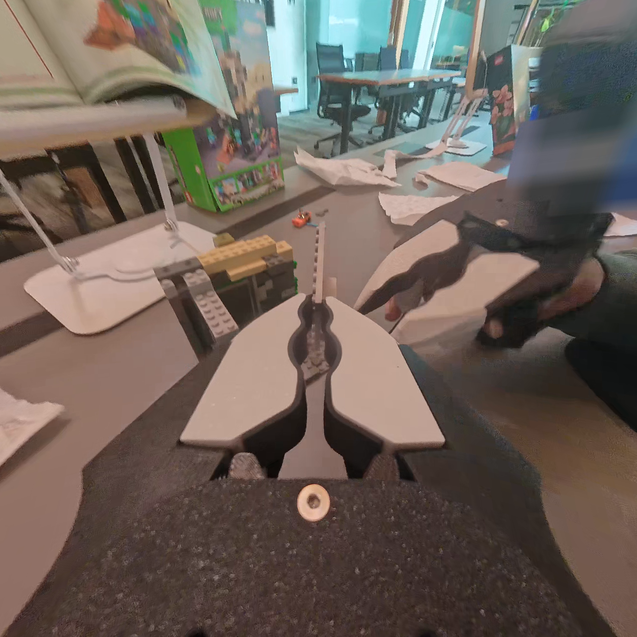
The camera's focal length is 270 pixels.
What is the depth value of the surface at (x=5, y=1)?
Estimated at 20.0 centimetres.
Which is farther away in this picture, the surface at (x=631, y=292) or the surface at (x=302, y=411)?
The surface at (x=631, y=292) is deeper.
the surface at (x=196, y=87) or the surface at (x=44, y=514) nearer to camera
It looks like the surface at (x=44, y=514) is nearer.
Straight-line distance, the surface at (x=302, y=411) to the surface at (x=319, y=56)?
I'd say 408.8 centimetres.
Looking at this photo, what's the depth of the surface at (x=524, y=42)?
Maybe 366.9 centimetres.
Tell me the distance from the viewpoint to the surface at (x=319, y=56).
Somewhere near 294.2 centimetres.
